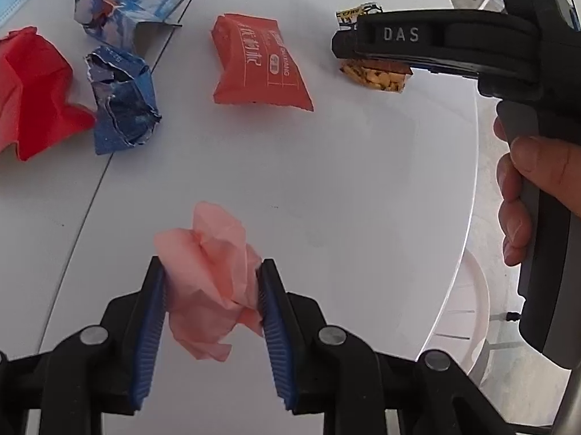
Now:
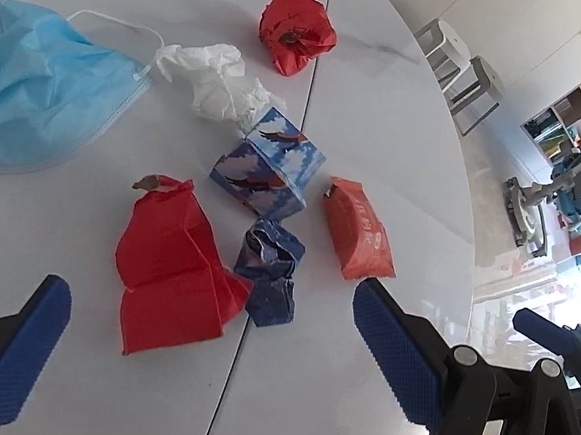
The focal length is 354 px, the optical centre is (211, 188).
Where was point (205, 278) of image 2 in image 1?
[18, 95]
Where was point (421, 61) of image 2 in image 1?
out of view
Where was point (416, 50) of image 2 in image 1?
out of view
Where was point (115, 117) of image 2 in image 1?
[14, 10]
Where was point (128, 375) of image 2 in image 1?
out of view
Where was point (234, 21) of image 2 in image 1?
out of view
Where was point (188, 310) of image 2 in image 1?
[6, 127]
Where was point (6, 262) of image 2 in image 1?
out of view
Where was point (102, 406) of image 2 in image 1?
out of view
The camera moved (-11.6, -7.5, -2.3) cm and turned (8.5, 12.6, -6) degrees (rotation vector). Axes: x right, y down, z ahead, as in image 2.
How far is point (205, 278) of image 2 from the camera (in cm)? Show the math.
Same point in image 1: (18, 95)
Lens distortion: too large to triangulate
Estimated depth ~ 15.3 cm
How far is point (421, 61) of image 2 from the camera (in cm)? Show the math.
Same point in image 1: out of view, so can't triangulate
Estimated depth ~ 41.1 cm
